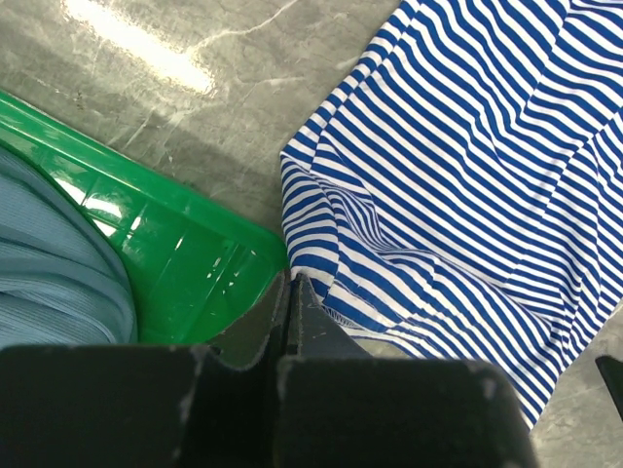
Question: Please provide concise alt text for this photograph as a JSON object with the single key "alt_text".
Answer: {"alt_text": "Overhead view of a dark gripper at a striped garment beside a green container on a grey surface"}

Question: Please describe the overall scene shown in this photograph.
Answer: A blue and white striped garment or cloth lies spread over a grey, marble-patterned surface, with a dark gripper at one end of it. To the left is a glossy green container holding a greyish-blue piece of fabric. Bright light is reflected on the surface near the upper left.

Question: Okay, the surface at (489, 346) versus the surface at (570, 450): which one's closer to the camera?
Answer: surface at (489, 346)

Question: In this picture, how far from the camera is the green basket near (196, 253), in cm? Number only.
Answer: 23.7

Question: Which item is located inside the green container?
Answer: A greyish-blue piece of fabric

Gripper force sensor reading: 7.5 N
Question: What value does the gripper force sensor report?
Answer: The gripper force sensor reports 7.5 N.

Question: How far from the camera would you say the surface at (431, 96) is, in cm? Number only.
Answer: 25.2

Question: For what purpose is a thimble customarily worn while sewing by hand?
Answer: A thimble is worn to protect the finger while pushing the needle through fabric.

